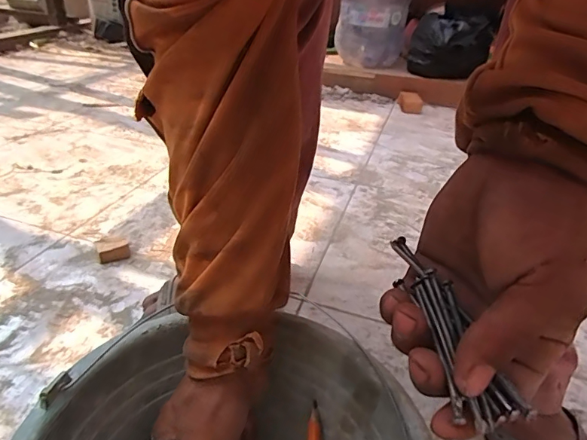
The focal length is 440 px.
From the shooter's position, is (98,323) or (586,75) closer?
(586,75)

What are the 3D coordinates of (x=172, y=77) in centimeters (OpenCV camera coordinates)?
(-7.0, -8.2, 24.9)

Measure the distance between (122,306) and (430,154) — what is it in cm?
84.9

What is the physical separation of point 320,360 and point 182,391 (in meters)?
0.105

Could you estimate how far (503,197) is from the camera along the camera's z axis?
194 mm

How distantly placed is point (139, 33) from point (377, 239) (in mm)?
579

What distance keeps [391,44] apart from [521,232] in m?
1.597

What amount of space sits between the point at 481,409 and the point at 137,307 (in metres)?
0.470

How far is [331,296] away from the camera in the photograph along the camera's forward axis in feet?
2.026

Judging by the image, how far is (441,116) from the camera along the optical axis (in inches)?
56.41

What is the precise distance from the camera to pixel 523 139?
19.6cm

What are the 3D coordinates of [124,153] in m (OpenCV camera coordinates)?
(-0.408, -0.161, 1.037)

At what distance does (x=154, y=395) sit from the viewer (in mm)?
333

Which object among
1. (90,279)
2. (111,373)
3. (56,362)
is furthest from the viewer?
(90,279)

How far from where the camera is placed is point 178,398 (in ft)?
0.953

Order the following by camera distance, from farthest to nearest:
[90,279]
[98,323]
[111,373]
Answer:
1. [90,279]
2. [98,323]
3. [111,373]

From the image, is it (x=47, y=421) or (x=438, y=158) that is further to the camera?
(x=438, y=158)

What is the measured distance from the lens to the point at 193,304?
0.882 feet

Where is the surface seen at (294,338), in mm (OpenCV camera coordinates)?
(0, 93, 344)

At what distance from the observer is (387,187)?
37.27 inches

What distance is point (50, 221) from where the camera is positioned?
2.409 ft

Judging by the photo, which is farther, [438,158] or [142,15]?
[438,158]

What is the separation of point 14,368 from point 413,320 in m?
0.467
